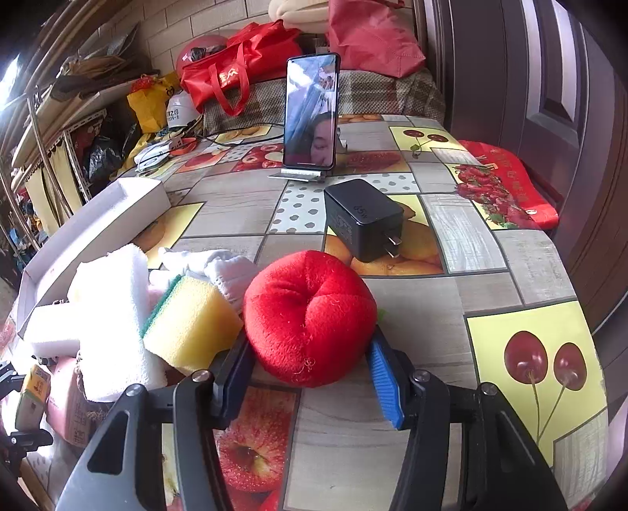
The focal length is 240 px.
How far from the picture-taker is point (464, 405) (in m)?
0.061

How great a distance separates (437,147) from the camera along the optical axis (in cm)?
32.4

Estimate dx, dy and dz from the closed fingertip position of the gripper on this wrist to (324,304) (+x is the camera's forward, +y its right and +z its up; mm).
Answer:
(-25, 5, 20)

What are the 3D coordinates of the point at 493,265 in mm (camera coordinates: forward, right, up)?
(153, 145, 1)

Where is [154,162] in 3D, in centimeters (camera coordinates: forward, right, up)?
(48.5, -40.3, 26.8)

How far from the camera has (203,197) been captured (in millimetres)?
294

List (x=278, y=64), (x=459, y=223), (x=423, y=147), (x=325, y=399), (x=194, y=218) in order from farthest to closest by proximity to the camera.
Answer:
(x=278, y=64) → (x=423, y=147) → (x=194, y=218) → (x=459, y=223) → (x=325, y=399)

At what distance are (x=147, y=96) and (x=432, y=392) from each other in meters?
1.124

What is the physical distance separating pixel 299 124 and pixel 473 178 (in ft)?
0.763

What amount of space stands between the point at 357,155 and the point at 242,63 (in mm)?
487

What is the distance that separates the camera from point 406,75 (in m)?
0.425

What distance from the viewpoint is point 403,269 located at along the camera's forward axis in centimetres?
17.2

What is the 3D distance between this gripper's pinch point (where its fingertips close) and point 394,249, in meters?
0.089

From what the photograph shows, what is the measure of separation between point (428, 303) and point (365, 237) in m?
0.063

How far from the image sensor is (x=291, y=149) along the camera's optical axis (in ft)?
0.935

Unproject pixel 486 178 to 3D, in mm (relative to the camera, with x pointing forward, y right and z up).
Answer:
(241, 229, 115)

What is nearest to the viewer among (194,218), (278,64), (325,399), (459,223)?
(325,399)

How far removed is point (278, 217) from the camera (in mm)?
238

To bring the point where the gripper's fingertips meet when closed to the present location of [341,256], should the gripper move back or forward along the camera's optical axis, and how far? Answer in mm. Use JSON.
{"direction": "forward", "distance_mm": 61}

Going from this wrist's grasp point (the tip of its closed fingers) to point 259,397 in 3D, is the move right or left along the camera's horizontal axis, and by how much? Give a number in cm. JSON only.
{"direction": "left", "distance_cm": 3.0}

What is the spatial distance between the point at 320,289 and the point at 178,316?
0.066 m

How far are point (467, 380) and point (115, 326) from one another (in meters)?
0.193

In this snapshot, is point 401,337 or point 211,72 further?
point 211,72

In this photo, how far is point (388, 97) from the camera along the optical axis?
0.484m

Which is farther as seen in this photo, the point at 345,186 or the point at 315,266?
the point at 345,186

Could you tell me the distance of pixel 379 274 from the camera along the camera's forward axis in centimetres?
17.2

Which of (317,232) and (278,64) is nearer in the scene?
(317,232)
